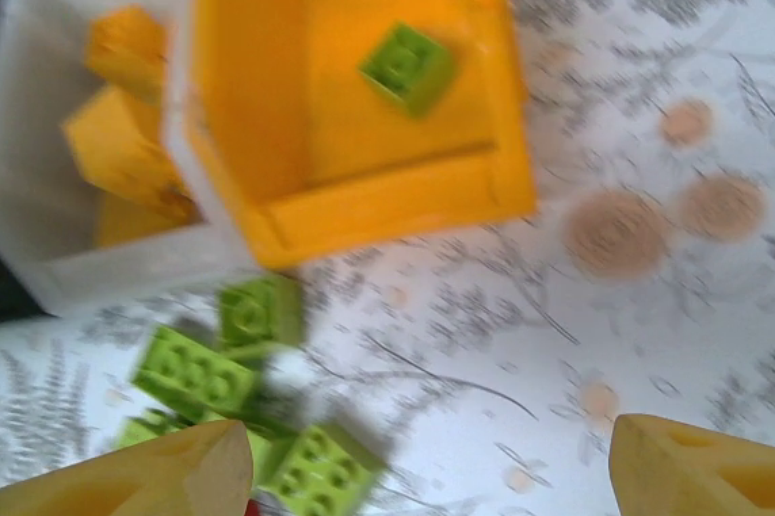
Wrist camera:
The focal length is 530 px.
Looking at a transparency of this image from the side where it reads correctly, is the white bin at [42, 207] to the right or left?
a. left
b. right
a. left
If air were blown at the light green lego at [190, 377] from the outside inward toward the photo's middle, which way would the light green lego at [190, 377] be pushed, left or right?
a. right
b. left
a. right
